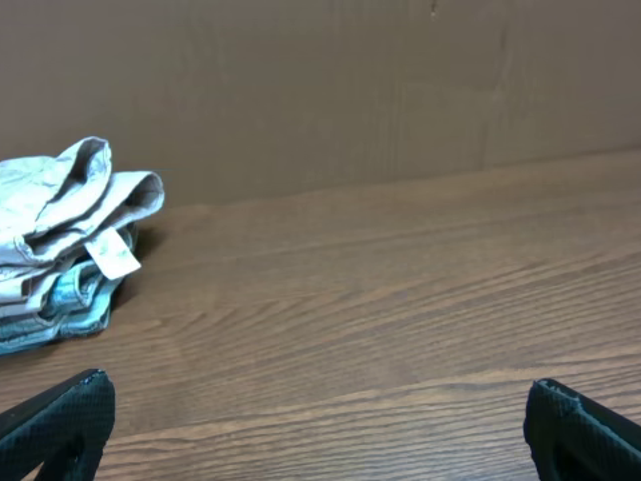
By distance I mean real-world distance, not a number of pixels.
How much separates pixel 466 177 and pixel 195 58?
0.398m

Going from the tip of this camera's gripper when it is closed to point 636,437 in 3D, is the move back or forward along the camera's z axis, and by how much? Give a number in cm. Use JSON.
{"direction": "back", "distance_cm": 2.9}

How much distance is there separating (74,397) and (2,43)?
1.785ft

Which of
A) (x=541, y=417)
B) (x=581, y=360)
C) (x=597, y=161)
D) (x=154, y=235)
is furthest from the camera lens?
(x=597, y=161)

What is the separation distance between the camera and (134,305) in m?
0.414

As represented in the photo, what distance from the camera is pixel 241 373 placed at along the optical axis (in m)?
0.329

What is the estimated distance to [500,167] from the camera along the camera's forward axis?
2.137ft

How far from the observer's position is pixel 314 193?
614mm

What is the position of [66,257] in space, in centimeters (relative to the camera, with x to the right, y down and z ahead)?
(-21.8, 1.4, 37.0)

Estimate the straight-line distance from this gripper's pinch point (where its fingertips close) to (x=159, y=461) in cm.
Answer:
22.6

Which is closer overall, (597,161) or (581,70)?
(581,70)

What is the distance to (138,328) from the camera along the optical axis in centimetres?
38.3

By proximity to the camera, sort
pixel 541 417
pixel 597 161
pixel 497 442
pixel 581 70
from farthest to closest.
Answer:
pixel 597 161
pixel 581 70
pixel 497 442
pixel 541 417

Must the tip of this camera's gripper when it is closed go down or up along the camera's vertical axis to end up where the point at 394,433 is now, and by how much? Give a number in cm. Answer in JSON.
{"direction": "down", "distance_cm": 8.9}

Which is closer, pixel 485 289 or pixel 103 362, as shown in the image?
pixel 103 362

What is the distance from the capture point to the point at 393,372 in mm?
320

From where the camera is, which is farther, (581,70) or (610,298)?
(581,70)

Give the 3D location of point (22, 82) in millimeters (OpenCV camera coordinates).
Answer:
(-338, -179, 490)

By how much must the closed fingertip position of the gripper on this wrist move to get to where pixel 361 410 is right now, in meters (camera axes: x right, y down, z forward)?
(0.028, 0.081, 0.196)

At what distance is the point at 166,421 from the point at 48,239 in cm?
18.6

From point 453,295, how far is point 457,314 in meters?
0.026

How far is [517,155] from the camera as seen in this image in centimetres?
65.0

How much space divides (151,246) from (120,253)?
105 mm

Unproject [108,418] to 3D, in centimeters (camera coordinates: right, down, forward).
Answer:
(-4.7, 3.9, 9.5)

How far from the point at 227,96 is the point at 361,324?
1.097 ft

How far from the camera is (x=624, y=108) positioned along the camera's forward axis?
641 millimetres

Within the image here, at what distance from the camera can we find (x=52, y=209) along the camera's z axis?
0.397 meters
